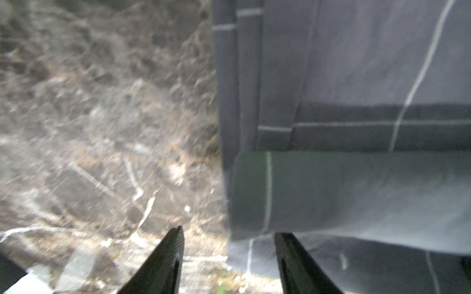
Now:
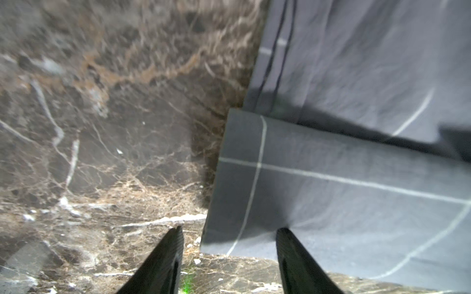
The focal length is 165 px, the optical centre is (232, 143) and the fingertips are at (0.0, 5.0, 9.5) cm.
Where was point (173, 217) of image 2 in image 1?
[225, 256]
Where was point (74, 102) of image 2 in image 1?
[155, 173]
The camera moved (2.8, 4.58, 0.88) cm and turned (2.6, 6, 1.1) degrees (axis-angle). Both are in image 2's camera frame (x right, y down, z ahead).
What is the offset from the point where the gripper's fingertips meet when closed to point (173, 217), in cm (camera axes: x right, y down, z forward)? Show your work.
Match in image 1: (225, 256)
Lens distortion: small
Corrected for the turn = (225, 256) rotated by (-2.6, -6, -1.1) degrees = (209, 269)
Disparity in y = 269 - 217 = 52 px
Pixels from centre = 269 - 143 = 126 px
Depth = (focal length * move down - pixels from centre * move ahead) / disparity = (165 * 4.58 - 126 * 0.88) / 52 = (755.7 - 110.88) / 52 = 644.82 / 52 = 12.4 cm
Right of the camera ≈ -4.5 cm
Down from the camera ≈ 5.2 cm
From the fingertips = (right, down, depth) - fingertips = (-4.5, 5.2, 12.4) - (0.0, 5.0, 9.5) = (-4.5, 0.2, 2.9) cm
Between the fingers? no
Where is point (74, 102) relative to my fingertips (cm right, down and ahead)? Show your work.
Match in image 1: (155, 173)
Lens distortion: small
Corrected for the turn = (155, 173) rotated by (-2.6, -6, -1.1) degrees = (133, 185)
Disparity in y = 185 - 102 = 83 px
Pixels from centre = 185 - 143 = 42 px
Depth = (focal length * move down - pixels from centre * move ahead) / disparity = (165 * 4.58 - 42 * 0.88) / 83 = (755.7 - 36.96) / 83 = 718.74 / 83 = 8.7 cm
Right of the camera ≈ -8.3 cm
Down from the camera ≈ -2.0 cm
From the fingertips = (right, down, depth) - fingertips = (-8.3, -2.0, 8.7) - (0.0, 5.0, 9.5) = (-8.3, -7.0, -0.8) cm
Between the fingers? no
